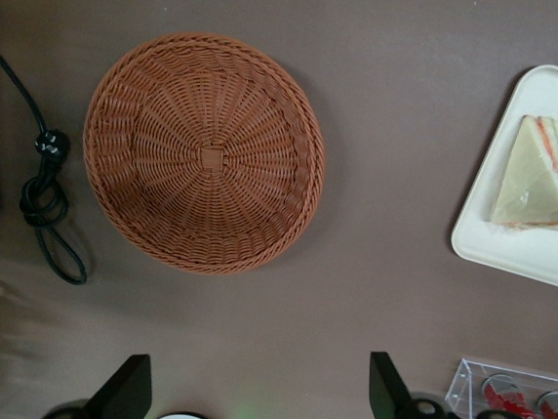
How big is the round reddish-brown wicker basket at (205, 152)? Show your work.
True span: about 29.0 cm
Opposite edges: (85, 153), (324, 153)
Apparent span = 324 - 85 = 239 px
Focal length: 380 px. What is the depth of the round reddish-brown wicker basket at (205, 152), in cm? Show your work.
Depth = focal length * true span / apparent span = 380 * 29.0 / 239 = 46.1 cm
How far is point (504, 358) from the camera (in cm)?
59.0
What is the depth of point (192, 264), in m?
0.497
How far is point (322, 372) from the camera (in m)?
0.610
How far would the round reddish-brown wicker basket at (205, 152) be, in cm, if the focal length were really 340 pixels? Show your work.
Depth = focal length * true span / apparent span = 340 * 29.0 / 239 = 41.3 cm
